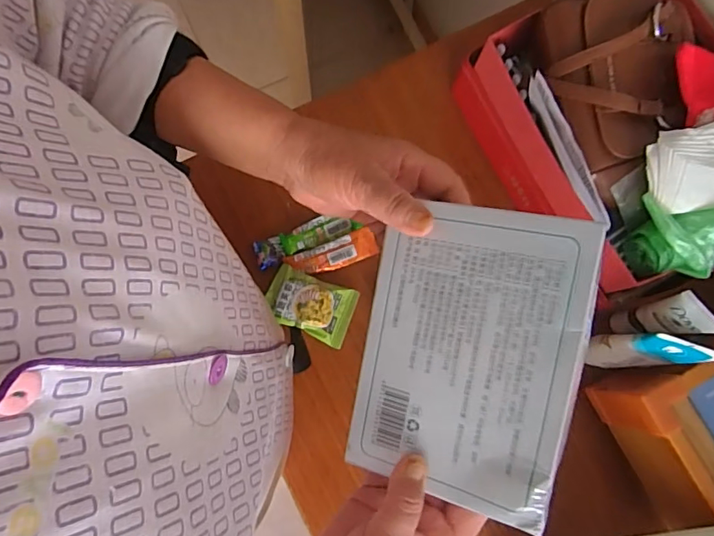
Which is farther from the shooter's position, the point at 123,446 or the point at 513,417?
the point at 513,417

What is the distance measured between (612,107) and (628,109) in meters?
0.015

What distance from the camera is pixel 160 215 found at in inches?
9.25

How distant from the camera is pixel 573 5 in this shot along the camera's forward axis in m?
0.461

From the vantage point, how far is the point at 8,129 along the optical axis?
0.192 meters

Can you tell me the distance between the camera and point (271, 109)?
33.5cm

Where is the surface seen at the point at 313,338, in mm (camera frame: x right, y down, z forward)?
(-47, 76, 533)

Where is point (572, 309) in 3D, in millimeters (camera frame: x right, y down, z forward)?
(119, 23, 281)

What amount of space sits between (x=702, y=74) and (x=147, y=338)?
51.8cm

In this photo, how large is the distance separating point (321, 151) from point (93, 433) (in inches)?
8.26

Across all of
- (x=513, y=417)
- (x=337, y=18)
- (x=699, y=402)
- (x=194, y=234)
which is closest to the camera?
(x=194, y=234)

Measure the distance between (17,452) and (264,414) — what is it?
15.9 centimetres

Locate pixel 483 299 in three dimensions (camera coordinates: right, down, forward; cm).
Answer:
(7.5, 1.9, 30.1)

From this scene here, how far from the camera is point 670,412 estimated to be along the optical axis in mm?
430

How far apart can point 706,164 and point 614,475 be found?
0.307m

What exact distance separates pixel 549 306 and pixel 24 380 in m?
0.252

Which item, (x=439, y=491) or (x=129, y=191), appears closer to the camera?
(x=129, y=191)

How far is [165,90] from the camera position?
325 millimetres

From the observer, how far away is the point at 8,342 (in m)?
0.158

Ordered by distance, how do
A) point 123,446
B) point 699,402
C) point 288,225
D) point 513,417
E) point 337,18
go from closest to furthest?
1. point 123,446
2. point 513,417
3. point 699,402
4. point 288,225
5. point 337,18

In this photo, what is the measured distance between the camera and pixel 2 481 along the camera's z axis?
14.8 centimetres

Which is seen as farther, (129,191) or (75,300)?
(129,191)

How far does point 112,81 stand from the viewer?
31.8 centimetres
